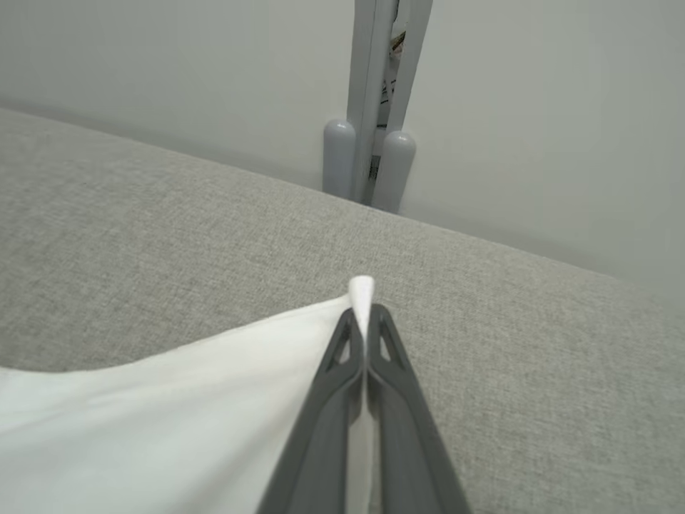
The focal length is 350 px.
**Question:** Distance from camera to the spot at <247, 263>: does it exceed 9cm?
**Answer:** Yes.

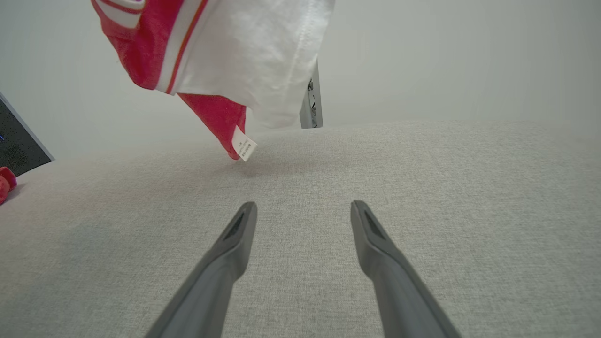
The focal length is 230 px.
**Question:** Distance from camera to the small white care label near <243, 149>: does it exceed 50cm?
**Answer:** No.

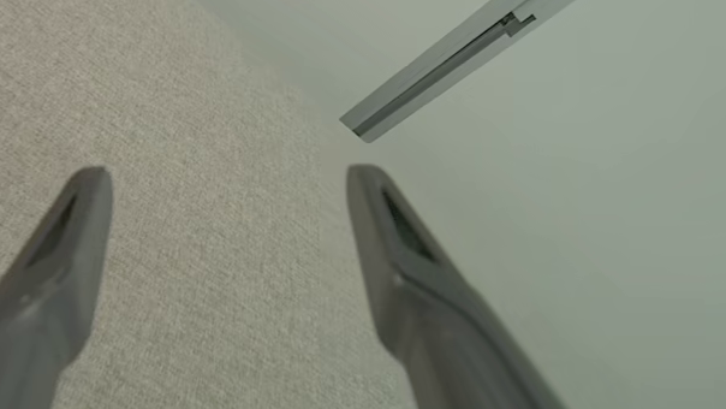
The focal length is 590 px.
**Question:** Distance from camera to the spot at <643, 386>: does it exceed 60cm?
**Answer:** Yes.

